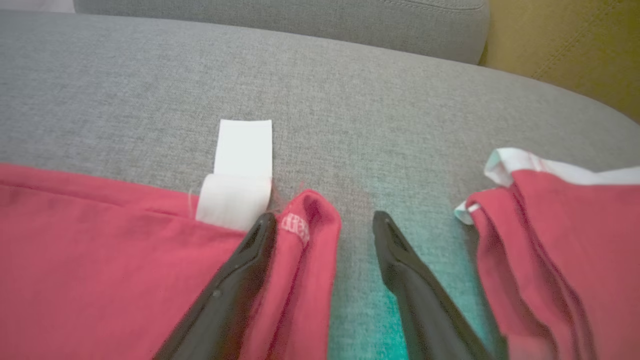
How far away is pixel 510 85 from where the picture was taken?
7.51 inches

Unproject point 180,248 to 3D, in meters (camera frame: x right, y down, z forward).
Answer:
(-0.050, 0.018, 0.088)

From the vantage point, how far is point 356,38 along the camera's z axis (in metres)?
0.296

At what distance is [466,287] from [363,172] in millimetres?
66

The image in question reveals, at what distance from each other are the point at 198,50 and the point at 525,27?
15.11 inches

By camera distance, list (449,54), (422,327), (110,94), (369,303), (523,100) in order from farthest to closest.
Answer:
(449,54), (523,100), (110,94), (369,303), (422,327)

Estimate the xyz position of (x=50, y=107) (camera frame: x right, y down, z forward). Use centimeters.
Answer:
(-13.3, -4.6, 11.4)

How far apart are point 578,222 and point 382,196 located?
7.1cm

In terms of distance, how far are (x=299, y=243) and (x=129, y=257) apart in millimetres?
58

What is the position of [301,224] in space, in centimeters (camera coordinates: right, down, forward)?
(-0.7, 0.9, 8.8)

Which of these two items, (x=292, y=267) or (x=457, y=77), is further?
(x=457, y=77)

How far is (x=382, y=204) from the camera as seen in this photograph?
0.112 m

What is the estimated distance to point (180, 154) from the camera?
4.32 inches

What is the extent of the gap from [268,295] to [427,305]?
4.6cm

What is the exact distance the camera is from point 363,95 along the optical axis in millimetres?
148

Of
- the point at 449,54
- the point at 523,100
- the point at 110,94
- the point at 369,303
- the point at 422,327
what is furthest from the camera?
the point at 449,54

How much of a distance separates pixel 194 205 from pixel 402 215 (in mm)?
88

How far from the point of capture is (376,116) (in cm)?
14.0

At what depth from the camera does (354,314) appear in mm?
91

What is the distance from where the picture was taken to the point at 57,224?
0.274 ft

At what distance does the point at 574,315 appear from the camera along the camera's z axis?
67 mm

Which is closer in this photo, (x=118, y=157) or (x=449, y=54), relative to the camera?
(x=118, y=157)

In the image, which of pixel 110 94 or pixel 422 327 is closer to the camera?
pixel 422 327
